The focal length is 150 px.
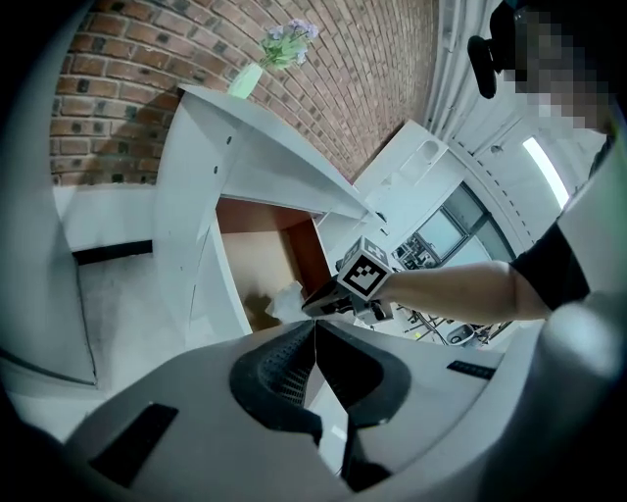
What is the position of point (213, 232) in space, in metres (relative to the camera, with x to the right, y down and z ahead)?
(-0.126, -0.019, 0.163)

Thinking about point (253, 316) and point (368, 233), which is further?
point (368, 233)

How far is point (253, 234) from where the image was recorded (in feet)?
1.193

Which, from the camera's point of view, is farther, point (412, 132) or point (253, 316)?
point (412, 132)

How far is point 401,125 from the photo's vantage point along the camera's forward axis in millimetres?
1451

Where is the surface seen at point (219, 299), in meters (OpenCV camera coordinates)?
(-0.131, 0.071, 0.180)

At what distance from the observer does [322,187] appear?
0.936 feet

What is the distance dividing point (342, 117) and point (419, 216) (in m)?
2.513

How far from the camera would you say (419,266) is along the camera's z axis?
2.944 meters

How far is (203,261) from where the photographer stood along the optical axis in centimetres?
18.3

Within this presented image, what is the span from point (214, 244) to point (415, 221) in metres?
3.249

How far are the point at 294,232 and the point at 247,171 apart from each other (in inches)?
13.07

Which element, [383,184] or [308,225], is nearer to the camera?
[308,225]

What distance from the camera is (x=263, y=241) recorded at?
38.6 centimetres

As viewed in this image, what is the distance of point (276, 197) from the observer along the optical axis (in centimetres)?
22.4

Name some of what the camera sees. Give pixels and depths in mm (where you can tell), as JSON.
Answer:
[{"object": "drawer", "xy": [260, 259], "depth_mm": 359}, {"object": "brick wall", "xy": [148, 59]}]

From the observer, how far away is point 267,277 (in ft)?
1.183

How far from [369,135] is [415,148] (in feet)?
2.083
